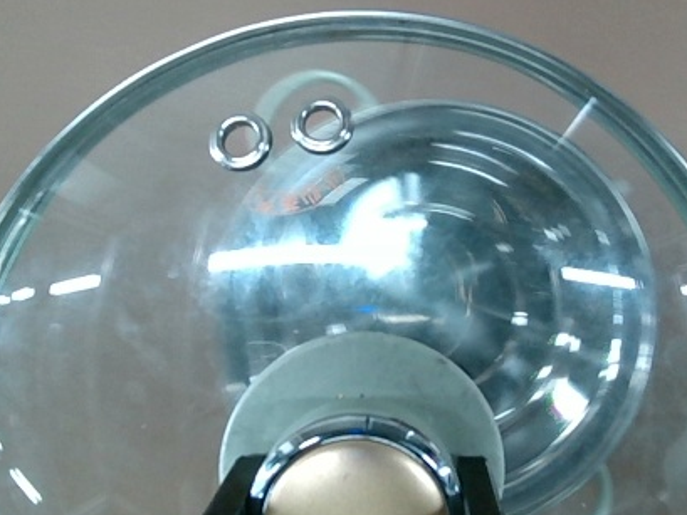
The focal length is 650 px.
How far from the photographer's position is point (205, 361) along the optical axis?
0.185 m

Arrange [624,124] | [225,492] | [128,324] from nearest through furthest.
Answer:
1. [225,492]
2. [624,124]
3. [128,324]

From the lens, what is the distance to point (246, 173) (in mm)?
177

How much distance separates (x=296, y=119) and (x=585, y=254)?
0.085 meters

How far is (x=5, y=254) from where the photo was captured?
0.177 meters

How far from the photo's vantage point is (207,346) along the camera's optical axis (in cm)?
18.4

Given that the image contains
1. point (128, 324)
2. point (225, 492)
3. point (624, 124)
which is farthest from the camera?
point (128, 324)

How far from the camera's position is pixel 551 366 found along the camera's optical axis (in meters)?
0.177

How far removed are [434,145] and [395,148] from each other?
1.0cm

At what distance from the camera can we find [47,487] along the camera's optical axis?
188 millimetres

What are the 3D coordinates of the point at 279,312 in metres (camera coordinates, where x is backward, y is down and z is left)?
(-0.178, 0.015, 0.017)

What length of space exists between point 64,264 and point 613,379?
0.504 feet

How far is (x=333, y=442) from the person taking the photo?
0.129 metres

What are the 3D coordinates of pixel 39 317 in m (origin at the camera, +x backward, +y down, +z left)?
(-0.183, 0.016, 0.081)

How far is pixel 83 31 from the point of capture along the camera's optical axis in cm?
48.1

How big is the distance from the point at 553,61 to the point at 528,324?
7.1 centimetres

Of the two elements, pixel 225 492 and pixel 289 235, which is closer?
pixel 225 492

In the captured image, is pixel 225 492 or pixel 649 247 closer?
pixel 225 492

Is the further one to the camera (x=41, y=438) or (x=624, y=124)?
(x=41, y=438)

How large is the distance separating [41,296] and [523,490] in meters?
0.143

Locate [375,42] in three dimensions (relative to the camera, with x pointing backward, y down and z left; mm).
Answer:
(-169, -56, -9)

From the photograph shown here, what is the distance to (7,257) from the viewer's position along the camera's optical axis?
0.177 metres
